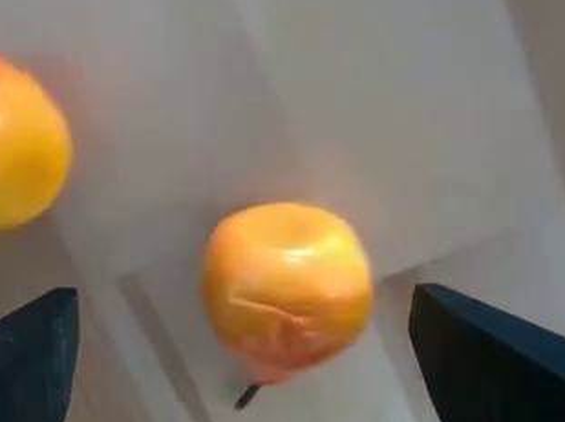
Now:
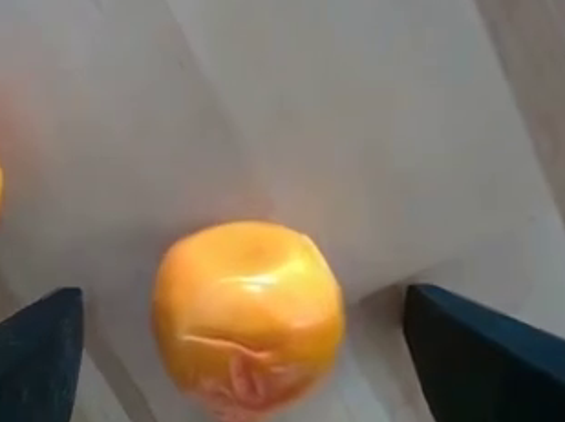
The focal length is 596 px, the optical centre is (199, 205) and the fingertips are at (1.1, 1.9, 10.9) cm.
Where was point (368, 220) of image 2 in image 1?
[397, 205]
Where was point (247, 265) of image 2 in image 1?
[289, 240]
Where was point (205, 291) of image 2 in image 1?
[251, 261]
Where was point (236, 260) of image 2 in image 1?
[280, 236]
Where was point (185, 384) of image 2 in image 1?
[229, 342]
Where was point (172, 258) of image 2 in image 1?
[223, 231]
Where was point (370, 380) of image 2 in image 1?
[388, 351]
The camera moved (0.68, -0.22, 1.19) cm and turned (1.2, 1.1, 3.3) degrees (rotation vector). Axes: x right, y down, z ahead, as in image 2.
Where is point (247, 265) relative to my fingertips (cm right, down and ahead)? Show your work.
Same point in image 1: (289, 240)
Lens distortion: small
Corrected for the turn = (289, 240) rotated by (-1.2, -1.1, -3.3) degrees = (280, 248)
Disparity in x = 280 - 247 = 33 px
Pixels from centre = 280 - 199 = 81 px
Depth = (focal length * move right - pixels from centre * move ahead) / disparity = (596 * 0.68 - 81 * 1.19) / 33 = (405.28 - 96.39) / 33 = 308.89 / 33 = 9.4 cm
Right of the camera = (x - centre x) * depth / focal length = (247 - 199) * 9.4 / 596 = 0.8 cm
Down from the camera = (y - centre y) * depth / focal length = (265 - 205) * 9.4 / 596 = 0.9 cm
From the fingertips = (right, down, depth) - fingertips = (0.8, 0.9, 9.4) - (1.1, 1.9, 10.9) = (-0.3, -1.0, -1.5) cm
Between the fingers? maybe
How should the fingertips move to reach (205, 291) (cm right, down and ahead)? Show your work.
Same point in image 1: (251, 261)
Lens distortion: small
Corrected for the turn = (251, 261) rotated by (-1.2, -1.1, -3.3) degrees = (243, 271)
Disparity in x = 243 - 205 = 38 px
Pixels from centre = 243 - 199 = 44 px
Depth = (focal length * move right - pixels from centre * move ahead) / disparity = (596 * 0.68 - 44 * 1.19) / 38 = (405.28 - 52.36) / 38 = 352.92 / 38 = 9.3 cm
Right of the camera = (x - centre x) * depth / focal length = (205 - 199) * 9.3 / 596 = 0.1 cm
Down from the camera = (y - centre y) * depth / focal length = (291 - 205) * 9.3 / 596 = 1.3 cm
From the fingertips = (right, down, depth) - fingertips = (0.1, 1.3, 9.3) - (1.1, 1.9, 10.9) = (-1.0, -0.6, -1.6) cm
Between the fingers? maybe
